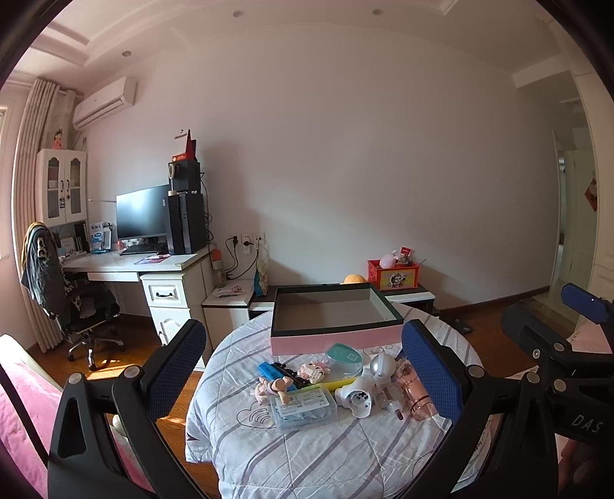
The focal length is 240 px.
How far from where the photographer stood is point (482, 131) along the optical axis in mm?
1426

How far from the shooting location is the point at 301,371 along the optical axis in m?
0.367

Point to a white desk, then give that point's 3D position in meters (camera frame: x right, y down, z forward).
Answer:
(130, 265), at (-1.007, 0.071, 1.120)

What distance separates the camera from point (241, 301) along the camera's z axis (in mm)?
1307

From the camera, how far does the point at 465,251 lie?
1632 millimetres

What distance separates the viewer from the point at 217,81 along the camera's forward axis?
1357 mm

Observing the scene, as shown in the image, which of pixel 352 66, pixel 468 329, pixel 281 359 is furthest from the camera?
pixel 468 329

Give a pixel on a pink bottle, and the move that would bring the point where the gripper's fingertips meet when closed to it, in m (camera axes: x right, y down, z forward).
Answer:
(416,399), offset (0.162, 0.172, 0.128)

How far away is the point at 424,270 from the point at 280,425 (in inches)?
67.24

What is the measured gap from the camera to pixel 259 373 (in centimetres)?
38.1

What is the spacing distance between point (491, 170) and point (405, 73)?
3.648ft

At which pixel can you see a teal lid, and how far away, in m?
(341, 355), 0.388 m

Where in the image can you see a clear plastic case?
(303,409)

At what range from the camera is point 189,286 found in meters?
1.165

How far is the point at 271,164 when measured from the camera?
4.924 feet

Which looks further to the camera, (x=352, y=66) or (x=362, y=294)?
(x=352, y=66)

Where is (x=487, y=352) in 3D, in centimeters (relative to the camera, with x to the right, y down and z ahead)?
(129.4, 69.9, 115.9)

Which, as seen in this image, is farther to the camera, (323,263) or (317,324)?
(323,263)

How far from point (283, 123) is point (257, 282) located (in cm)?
108.5

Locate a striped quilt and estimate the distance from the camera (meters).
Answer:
(307,453), 0.215 meters

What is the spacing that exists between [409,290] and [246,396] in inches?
53.94

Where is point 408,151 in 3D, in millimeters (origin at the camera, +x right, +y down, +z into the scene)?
(777, -736, 1487)

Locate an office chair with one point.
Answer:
(77,306)
